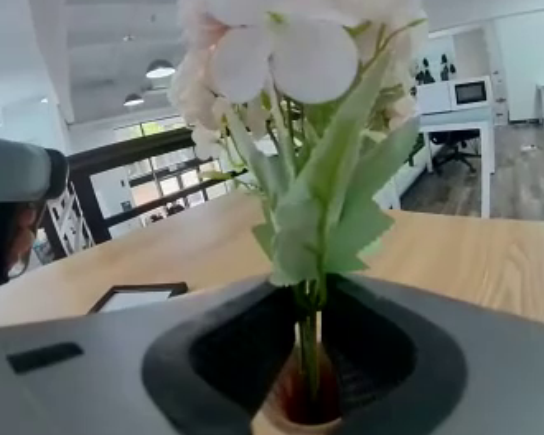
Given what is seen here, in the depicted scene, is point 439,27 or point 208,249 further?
point 439,27

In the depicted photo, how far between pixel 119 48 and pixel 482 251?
6663mm

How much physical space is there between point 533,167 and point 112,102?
865.0 cm

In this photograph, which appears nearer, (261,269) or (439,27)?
(261,269)

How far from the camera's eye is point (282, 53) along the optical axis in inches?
2.48

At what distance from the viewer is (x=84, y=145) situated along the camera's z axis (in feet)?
19.647

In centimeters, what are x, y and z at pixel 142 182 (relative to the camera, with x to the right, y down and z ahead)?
(-415.5, -98.2, 766.9)

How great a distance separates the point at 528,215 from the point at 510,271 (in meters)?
1.709

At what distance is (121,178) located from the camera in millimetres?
6969

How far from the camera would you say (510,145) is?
2.277 m

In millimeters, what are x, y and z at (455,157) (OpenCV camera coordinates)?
(2019, -578, 2242)

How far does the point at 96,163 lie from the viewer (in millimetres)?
717

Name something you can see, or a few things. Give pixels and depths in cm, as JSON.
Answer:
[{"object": "framed card", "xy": [139, 295], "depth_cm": 39.9}]

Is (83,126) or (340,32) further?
(83,126)

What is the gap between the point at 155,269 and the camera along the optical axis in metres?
0.503

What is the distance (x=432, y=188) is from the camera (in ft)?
6.714

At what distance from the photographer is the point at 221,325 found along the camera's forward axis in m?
0.088

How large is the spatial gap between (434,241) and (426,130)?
1.384 m
